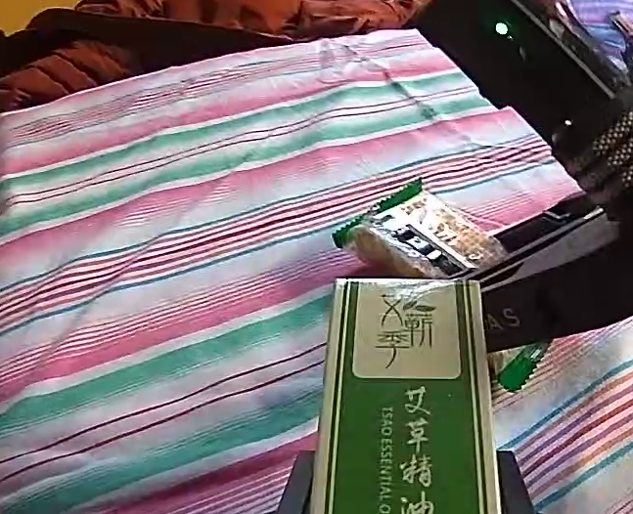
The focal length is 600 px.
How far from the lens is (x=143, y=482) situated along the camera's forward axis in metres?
0.20

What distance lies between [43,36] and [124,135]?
252 mm

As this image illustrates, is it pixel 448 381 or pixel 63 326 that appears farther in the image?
pixel 63 326

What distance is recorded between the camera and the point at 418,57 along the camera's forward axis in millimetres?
479

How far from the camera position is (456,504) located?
92mm

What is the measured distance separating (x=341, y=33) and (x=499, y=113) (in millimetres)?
202

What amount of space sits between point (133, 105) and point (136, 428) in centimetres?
27.8

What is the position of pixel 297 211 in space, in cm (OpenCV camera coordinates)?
(-1.0, -2.4, 32.1)

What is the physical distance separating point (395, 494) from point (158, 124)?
0.35m

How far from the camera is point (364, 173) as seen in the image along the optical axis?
13.74 inches

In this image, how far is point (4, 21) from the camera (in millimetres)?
815

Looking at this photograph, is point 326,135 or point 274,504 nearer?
point 274,504

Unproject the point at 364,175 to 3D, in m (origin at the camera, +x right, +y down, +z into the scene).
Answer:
(0.027, -0.047, 0.347)

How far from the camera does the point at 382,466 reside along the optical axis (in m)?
0.10

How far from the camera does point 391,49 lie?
49.1 centimetres

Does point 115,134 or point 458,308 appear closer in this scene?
point 458,308

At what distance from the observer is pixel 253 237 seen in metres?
0.31

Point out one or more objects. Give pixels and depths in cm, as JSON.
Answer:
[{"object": "green oil box", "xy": [405, 448], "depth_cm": 10.0}]
